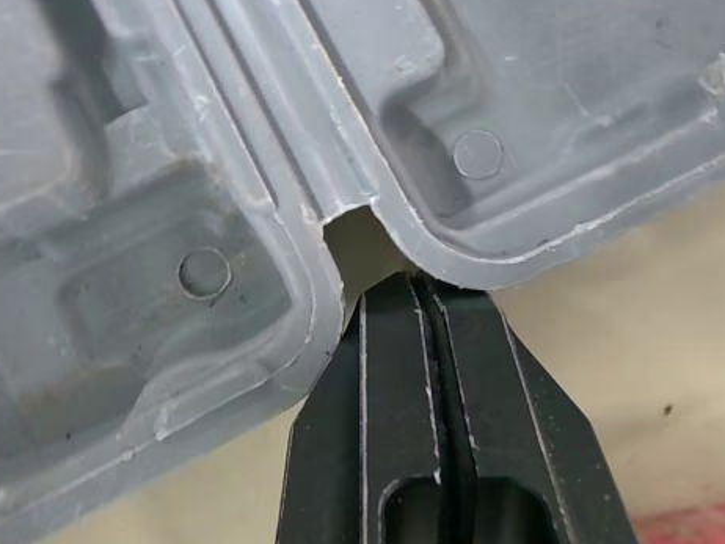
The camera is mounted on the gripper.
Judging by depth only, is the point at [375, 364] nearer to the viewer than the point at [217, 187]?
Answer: yes
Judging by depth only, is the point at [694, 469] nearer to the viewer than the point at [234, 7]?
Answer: no
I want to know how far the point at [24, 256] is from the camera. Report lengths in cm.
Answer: 9.8
